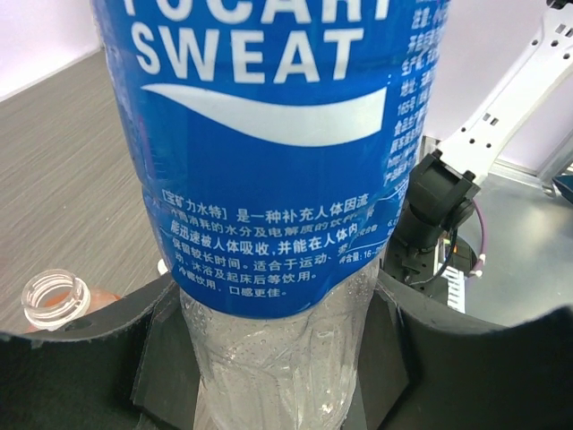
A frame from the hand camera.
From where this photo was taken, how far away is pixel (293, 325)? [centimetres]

Around 8.9 centimetres

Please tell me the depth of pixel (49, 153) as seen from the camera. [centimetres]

Around 55.2 centimetres

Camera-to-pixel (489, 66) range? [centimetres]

Around 62.7 centimetres

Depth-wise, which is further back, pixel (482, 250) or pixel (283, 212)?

Pixel (482, 250)

